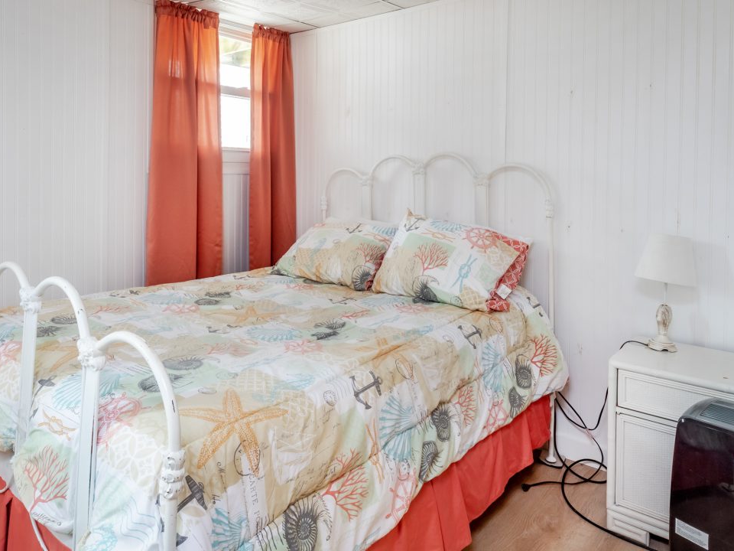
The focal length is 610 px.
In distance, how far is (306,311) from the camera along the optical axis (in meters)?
2.24

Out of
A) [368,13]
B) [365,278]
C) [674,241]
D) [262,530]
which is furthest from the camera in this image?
[368,13]

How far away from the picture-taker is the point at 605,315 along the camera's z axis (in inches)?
102

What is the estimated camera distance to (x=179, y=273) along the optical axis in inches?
119

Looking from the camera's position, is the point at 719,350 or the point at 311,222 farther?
the point at 311,222

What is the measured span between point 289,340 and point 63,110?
5.27 feet

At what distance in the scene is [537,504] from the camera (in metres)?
2.32

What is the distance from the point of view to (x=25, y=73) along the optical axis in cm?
244

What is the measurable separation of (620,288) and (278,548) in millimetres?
1830

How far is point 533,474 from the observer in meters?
2.57

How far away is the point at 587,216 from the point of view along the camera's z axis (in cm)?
260

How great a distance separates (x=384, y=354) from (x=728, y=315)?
4.56ft

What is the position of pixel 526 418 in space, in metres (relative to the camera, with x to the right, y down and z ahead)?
(0.62, 0.56, 2.44)

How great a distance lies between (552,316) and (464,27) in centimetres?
139

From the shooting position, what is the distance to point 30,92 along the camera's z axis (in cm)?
246

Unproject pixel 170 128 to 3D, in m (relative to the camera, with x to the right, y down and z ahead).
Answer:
(-0.96, -0.72, 2.93)

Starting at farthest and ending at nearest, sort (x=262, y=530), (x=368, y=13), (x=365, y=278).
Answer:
(x=368, y=13) > (x=365, y=278) > (x=262, y=530)

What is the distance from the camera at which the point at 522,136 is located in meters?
2.74

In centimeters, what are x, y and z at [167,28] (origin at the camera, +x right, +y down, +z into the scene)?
(-96, -118, 288)

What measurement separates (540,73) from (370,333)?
1472mm

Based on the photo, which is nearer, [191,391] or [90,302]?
[191,391]

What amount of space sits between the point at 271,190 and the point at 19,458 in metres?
2.34

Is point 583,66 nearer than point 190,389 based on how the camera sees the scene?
No
